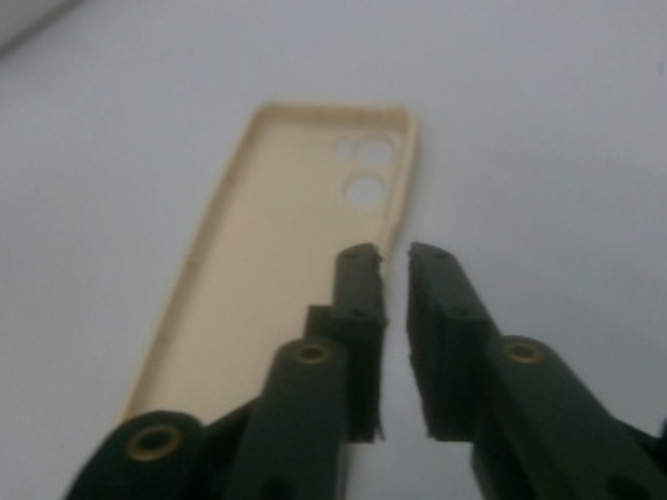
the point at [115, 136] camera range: 10 in.
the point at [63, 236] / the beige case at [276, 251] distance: 4 in.
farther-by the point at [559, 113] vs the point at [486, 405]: 5 in.
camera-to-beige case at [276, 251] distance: 8 in.
